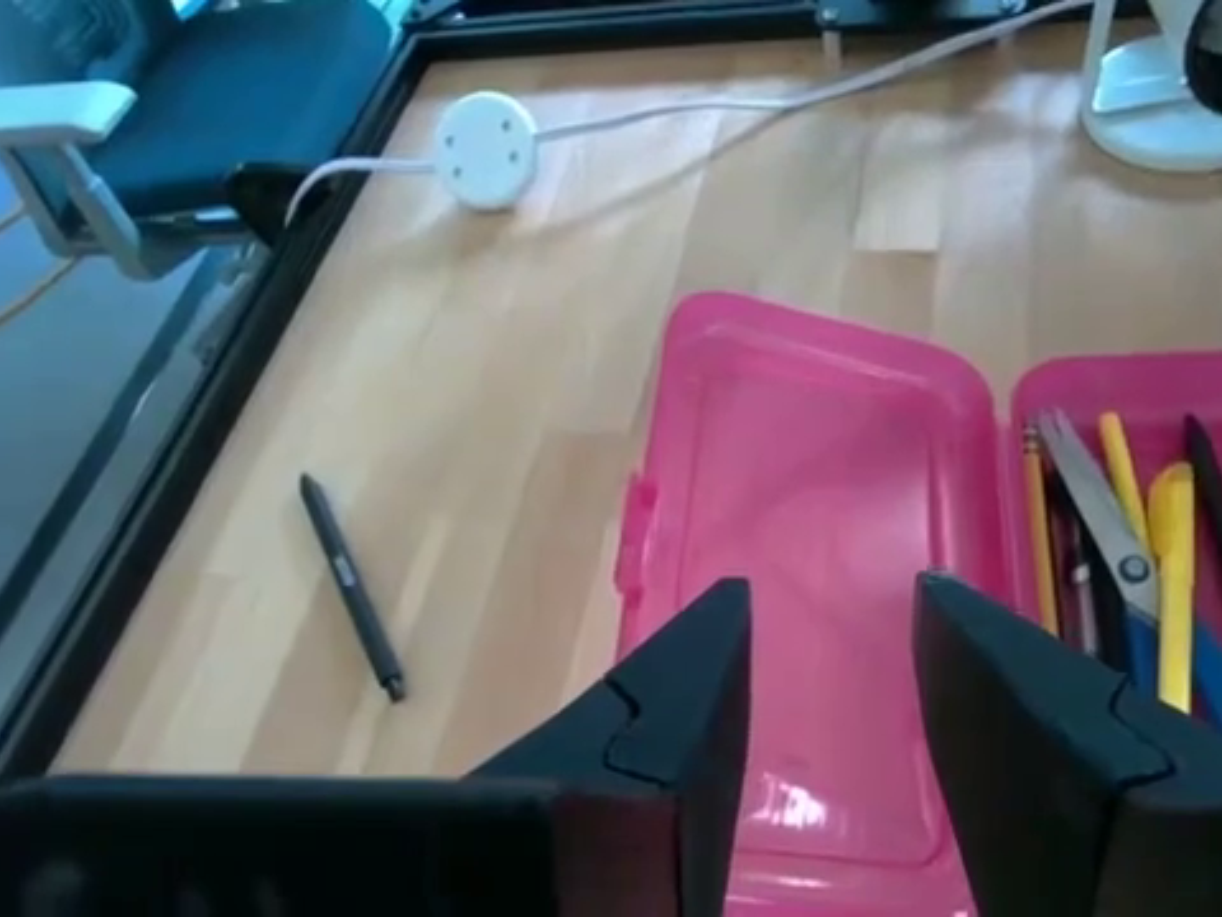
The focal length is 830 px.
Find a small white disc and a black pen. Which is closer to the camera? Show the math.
Small white disc: at (487, 126), depth ≈ 50.4 cm
Black pen: at (362, 615), depth ≈ 38.2 cm
Compare the depths: 38.2 < 50.4
Closer to the camera: black pen
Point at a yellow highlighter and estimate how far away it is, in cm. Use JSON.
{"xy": [1172, 523], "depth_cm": 32.3}
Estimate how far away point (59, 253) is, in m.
1.377
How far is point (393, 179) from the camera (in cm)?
55.8
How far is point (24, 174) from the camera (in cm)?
126.3
